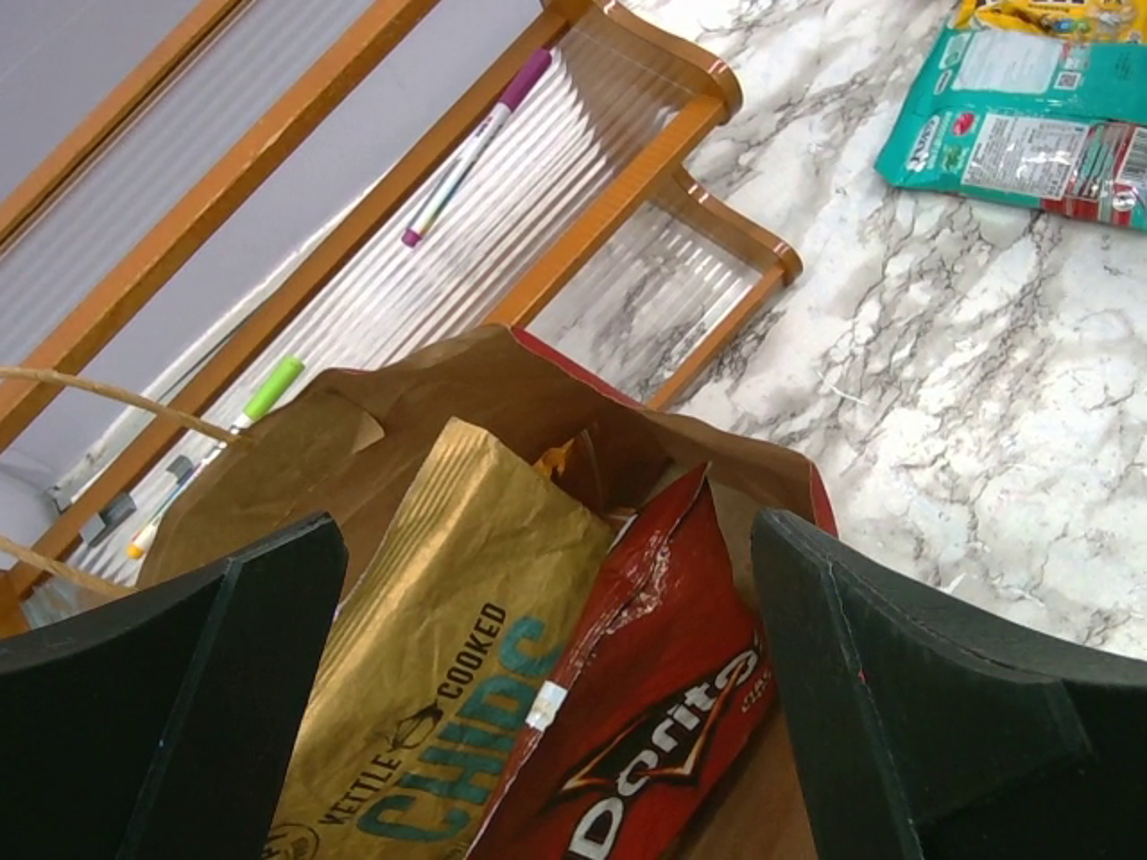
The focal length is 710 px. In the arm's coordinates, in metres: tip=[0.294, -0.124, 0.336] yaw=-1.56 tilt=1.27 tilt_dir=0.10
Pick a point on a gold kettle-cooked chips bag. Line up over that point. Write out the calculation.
Gold kettle-cooked chips bag: at (456, 622)
Where the gripper would land: (641, 598)
Error right in the picture ~ -0.068 m
Error up in the picture ~ -0.004 m
Picture right, in the arm's axes = (cos(yaw), sin(yaw)) = (cos(-1.56), sin(-1.56)) = (0.011, -1.000)
Picture up, in the arm's axes = (-sin(yaw), cos(yaw)) = (1.000, 0.011)
Move = error right * picture right + error up * picture up = -0.068 * (0.011, -1.000) + (-0.004) * (1.000, 0.011) = (-0.005, 0.068) m
New position = tip + move = (0.294, -0.124) + (-0.005, 0.068) = (0.289, -0.056) m
Length of the move = sqrt((-0.005)**2 + 0.068**2) = 0.068 m
Lined up before moving (within 0.02 m)? 0.068 >= 0.02, so no
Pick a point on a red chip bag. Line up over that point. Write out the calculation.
Red chip bag: at (655, 697)
Where the gripper would land: (641, 598)
Error right in the picture ~ -0.004 m
Error up in the picture ~ -0.030 m
Picture right, in the arm's axes = (cos(yaw), sin(yaw)) = (cos(-1.56), sin(-1.56)) = (0.011, -1.000)
Picture up, in the arm's axes = (-sin(yaw), cos(yaw)) = (1.000, 0.011)
Move = error right * picture right + error up * picture up = -0.004 * (0.011, -1.000) + (-0.030) * (1.000, 0.011) = (-0.030, 0.004) m
New position = tip + move = (0.294, -0.124) + (-0.030, 0.004) = (0.264, -0.120) m
Length of the move = sqrt((-0.030)**2 + 0.004**2) = 0.030 m
Lined up before moving (within 0.02 m)? 0.030 >= 0.02, so no
